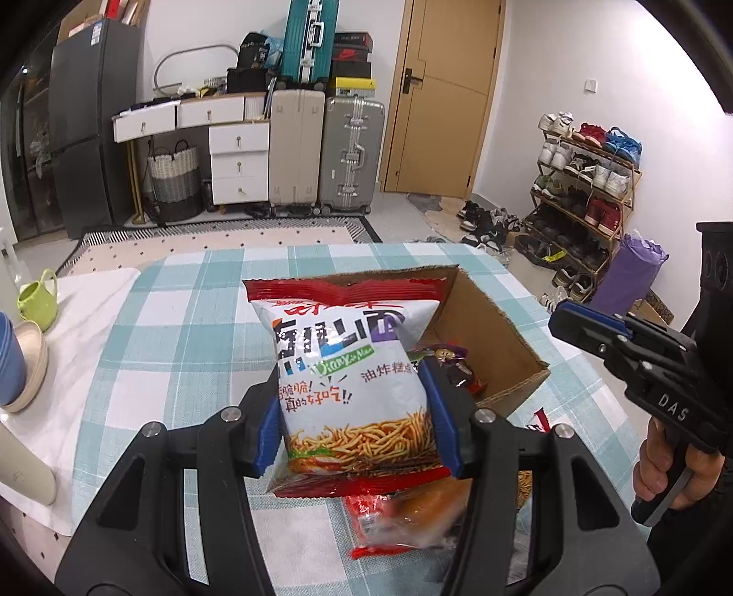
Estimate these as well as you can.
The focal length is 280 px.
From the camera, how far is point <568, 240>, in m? Estimated at 1.714 m.
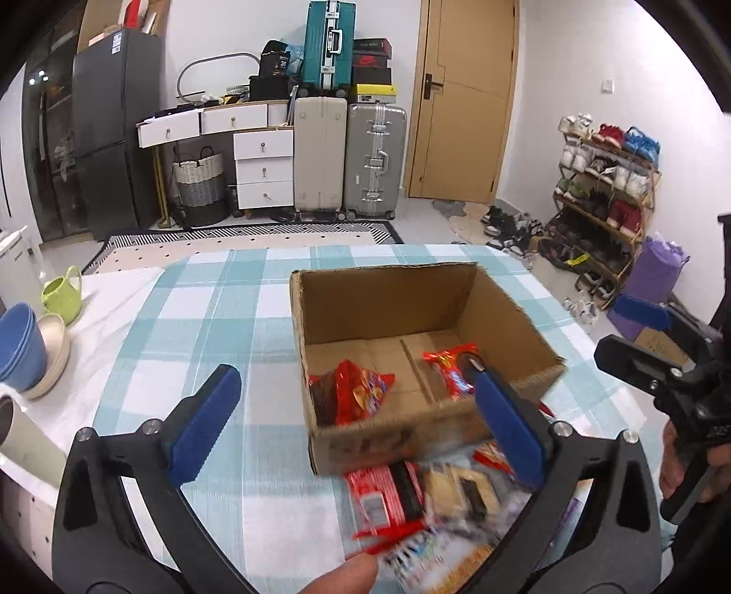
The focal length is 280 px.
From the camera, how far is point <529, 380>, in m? Estimated at 0.196 m.
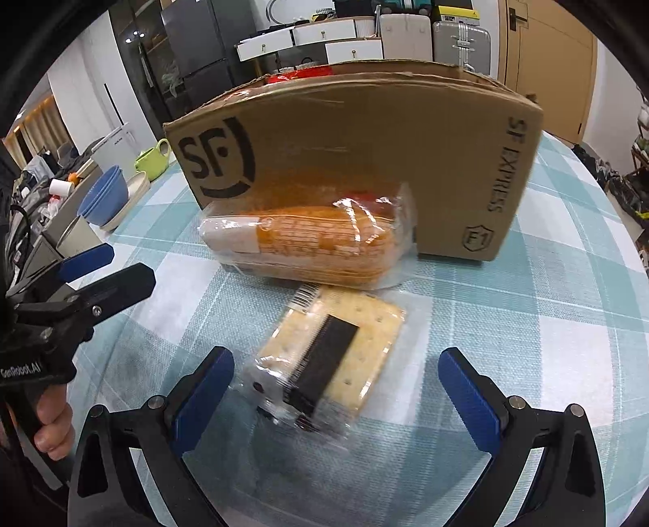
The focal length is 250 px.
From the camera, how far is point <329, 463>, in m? Estimated at 0.105 m.
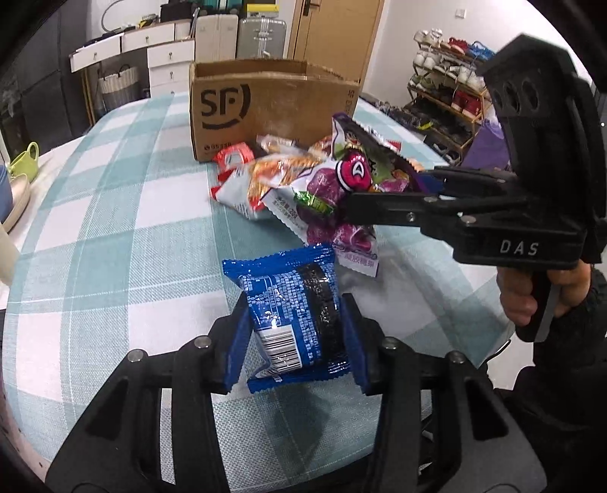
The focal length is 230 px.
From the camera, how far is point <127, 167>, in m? Estimated at 0.285 m.
